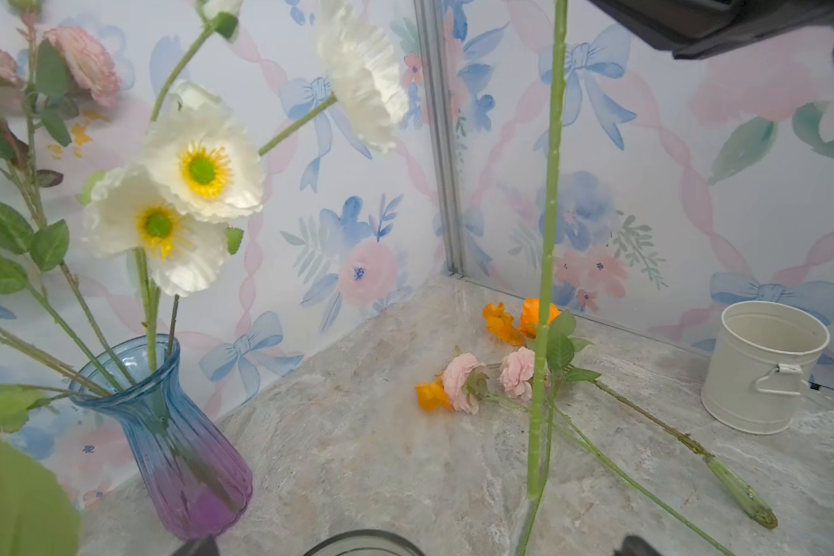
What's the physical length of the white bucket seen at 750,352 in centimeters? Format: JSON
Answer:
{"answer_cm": 14.7}
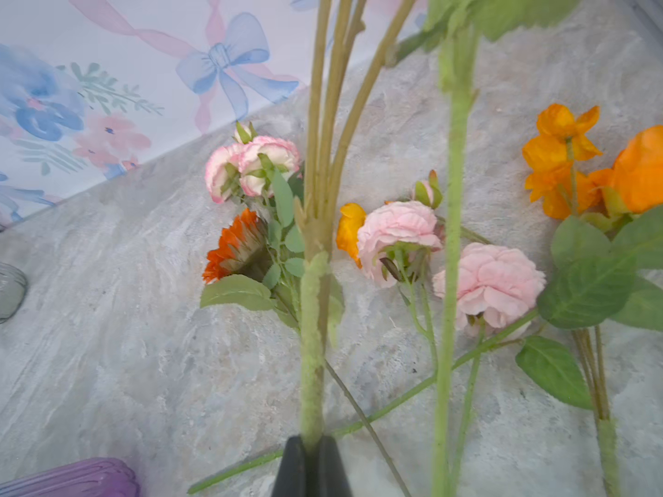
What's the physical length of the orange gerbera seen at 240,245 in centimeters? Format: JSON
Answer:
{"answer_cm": 8.2}
